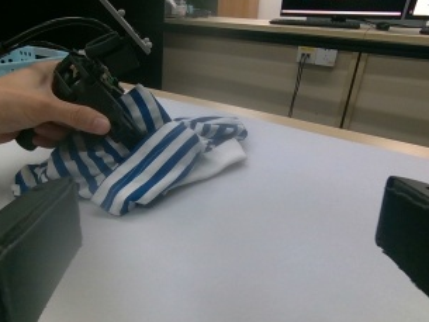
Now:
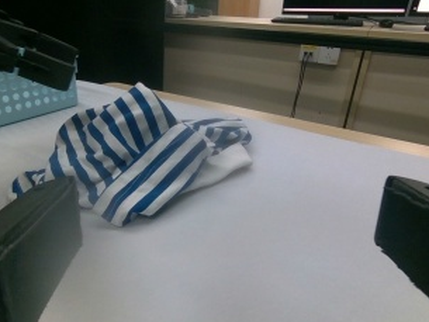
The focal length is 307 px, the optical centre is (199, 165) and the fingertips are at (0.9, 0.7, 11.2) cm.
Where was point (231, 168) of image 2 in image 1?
[226, 162]
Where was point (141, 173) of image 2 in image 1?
[137, 166]
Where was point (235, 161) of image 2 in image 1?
[230, 156]
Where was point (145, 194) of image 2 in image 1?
[140, 184]
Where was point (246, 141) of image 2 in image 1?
[242, 137]
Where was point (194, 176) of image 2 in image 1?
[189, 168]
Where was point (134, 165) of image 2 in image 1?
[130, 158]
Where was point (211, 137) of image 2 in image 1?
[208, 133]
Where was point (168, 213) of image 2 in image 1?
[164, 203]
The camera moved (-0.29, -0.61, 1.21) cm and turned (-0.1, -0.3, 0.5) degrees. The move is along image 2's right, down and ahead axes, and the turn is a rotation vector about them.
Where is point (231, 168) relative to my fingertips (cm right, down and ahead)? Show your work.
Match in image 1: (226, 162)
Lens distortion: small
Corrected for the turn = (226, 162) rotated by (0.1, 0.3, -0.5) degrees = (228, 161)
Disparity in y = 161 - 168 = -7 px, too small to triangulate
Depth ≈ 32.8 cm
Right of the camera = (x - centre x) * depth / focal length = (231 - 199) * 32.8 / 307 = 3.4 cm
Down from the camera = (y - centre y) * depth / focal length = (168 - 165) * 32.8 / 307 = 0.3 cm
Offset = (right, down, depth) - fingertips = (3.4, 0.3, 32.8) - (0.9, 0.7, 11.2) = (2.5, -0.4, 21.6) cm
If I closed now, would that point be between the fingertips? no
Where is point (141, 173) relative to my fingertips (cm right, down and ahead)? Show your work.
Match in image 1: (137, 166)
Lens distortion: small
Corrected for the turn = (137, 166) rotated by (0.1, 0.3, -0.5) degrees = (139, 166)
Disparity in y = 166 - 173 = -7 px, too small to triangulate
Depth ≈ 26.9 cm
Right of the camera = (x - centre x) * depth / focal length = (141 - 199) * 26.9 / 307 = -5.1 cm
Down from the camera = (y - centre y) * depth / focal length = (173 - 165) * 26.9 / 307 = 0.7 cm
Offset = (right, down, depth) - fingertips = (-5.1, 0.7, 26.9) - (0.9, 0.7, 11.2) = (-6.0, 0.0, 15.7) cm
If I closed now, would that point be between the fingertips? no
